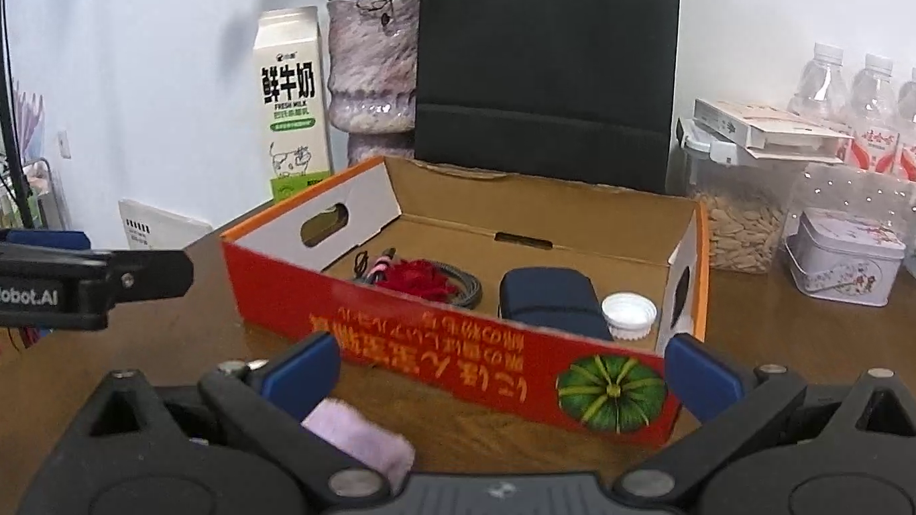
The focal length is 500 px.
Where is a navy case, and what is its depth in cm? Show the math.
Position in the image: (551, 298)
Edges: (500, 287), (601, 307)
Apparent size = sqrt((601 - 500)**2 + (307 - 287)**2) = 103 px
Real size ~ 7.5 cm
Depth = focal length * real size / apparent size = 500 * 7.5 / 103 = 36.4 cm
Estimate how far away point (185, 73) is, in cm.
75.5
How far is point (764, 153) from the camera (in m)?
0.359
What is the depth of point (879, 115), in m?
0.415
